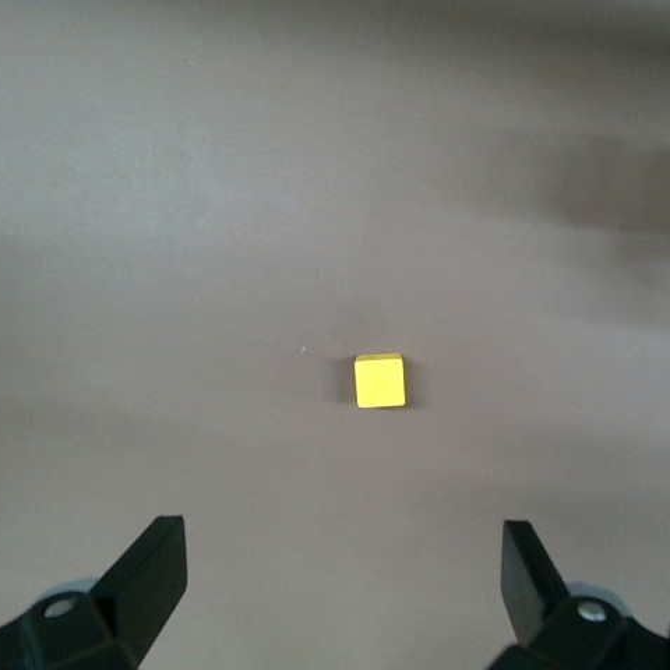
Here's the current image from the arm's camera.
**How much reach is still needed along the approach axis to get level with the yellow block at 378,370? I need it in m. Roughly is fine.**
About 0.40 meters along the axis.

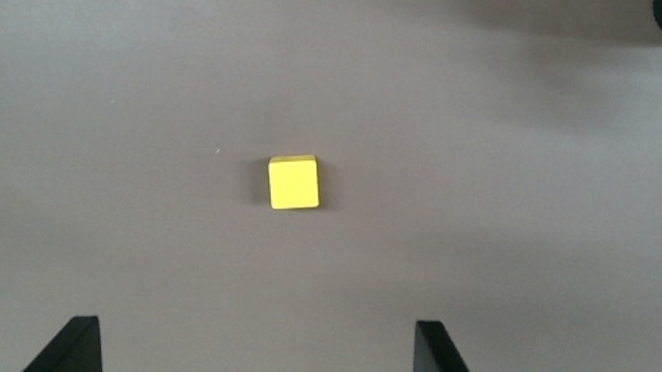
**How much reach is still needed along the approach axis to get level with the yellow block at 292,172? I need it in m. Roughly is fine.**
About 0.40 meters along the axis.

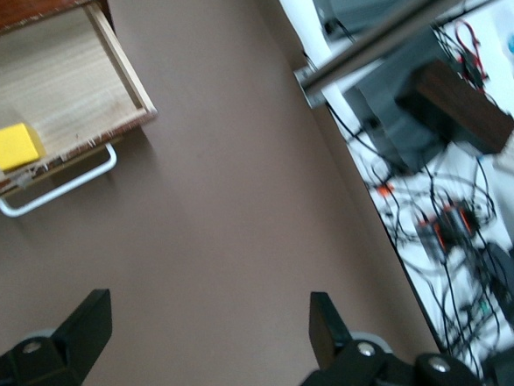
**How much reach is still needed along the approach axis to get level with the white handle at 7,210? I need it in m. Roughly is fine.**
About 0.29 meters along the axis.

